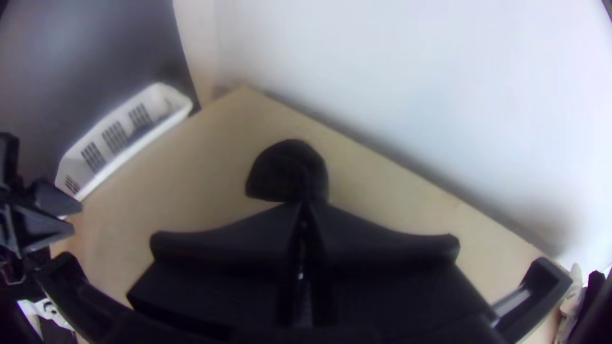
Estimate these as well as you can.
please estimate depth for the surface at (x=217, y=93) About 1.134 meters.
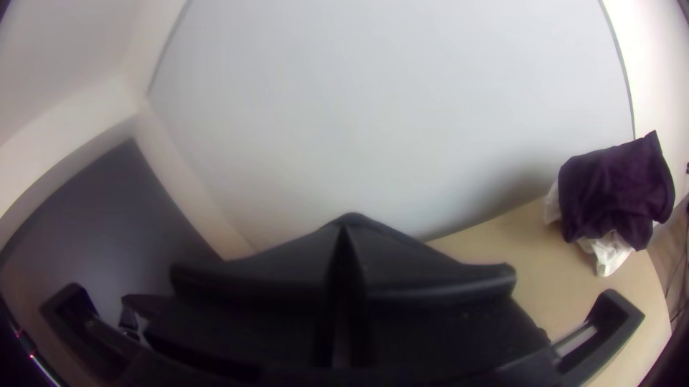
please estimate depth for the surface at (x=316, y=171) About 0.876 meters.
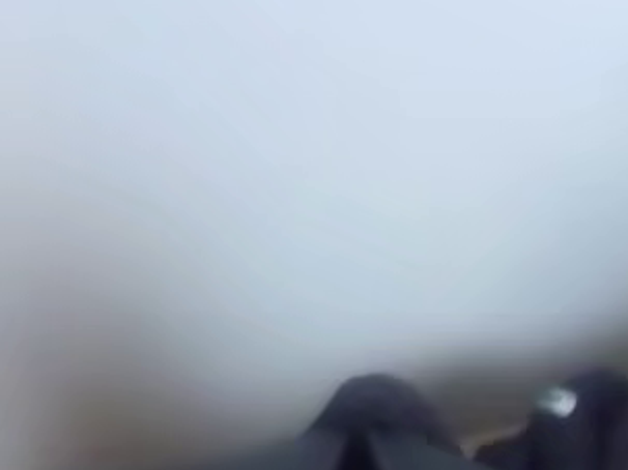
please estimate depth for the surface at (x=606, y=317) About 0.505 meters.
